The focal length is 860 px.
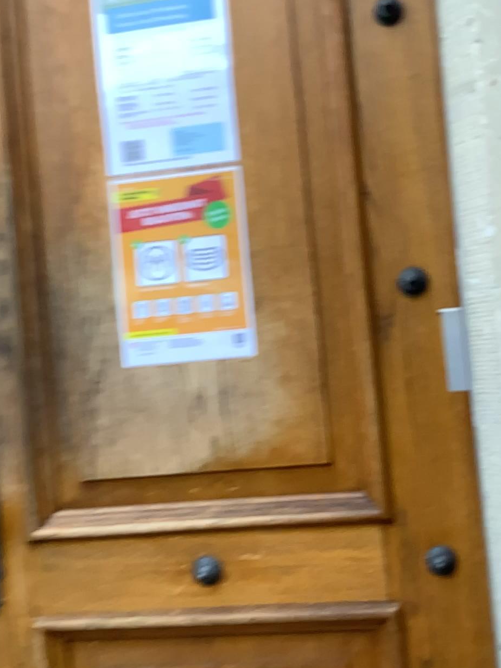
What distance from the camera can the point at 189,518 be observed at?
1.34 m

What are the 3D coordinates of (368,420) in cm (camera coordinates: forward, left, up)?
(129, -18, -13)

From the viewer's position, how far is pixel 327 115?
1297mm

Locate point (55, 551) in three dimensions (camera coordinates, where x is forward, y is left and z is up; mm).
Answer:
(1395, 309, -344)

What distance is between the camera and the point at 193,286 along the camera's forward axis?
4.42 feet

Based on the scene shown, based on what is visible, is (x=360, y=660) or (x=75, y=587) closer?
(x=360, y=660)

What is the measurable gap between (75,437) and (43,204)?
38 centimetres

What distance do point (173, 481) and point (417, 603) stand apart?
0.41m

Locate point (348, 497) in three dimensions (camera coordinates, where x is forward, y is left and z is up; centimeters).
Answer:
(129, -15, -25)

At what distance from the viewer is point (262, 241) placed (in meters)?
1.33

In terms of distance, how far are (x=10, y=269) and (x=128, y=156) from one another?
0.88 feet

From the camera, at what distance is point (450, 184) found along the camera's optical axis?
2.97 ft

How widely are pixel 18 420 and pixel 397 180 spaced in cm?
71

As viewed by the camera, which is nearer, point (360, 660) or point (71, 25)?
point (360, 660)

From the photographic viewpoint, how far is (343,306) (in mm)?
1301

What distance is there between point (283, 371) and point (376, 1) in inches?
22.7

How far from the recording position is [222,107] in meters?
1.34

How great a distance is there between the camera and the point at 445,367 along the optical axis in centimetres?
100

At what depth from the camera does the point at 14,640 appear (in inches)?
55.5

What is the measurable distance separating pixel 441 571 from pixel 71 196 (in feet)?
2.68
